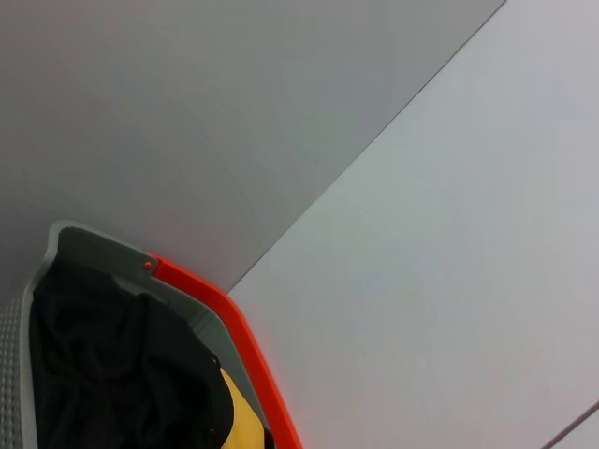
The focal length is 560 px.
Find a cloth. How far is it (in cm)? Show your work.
Pixel: (125, 378)
Edges: (31, 354), (211, 354)
Size in pixels = 211 - 31 = 180 px
Actual size: about 14.4 cm
Depth = focal length * actual size / size in pixels = 560 * 14.4 / 180 = 44.8 cm
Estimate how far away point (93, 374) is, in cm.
47.0
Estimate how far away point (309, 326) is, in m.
0.657
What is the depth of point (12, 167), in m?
0.585
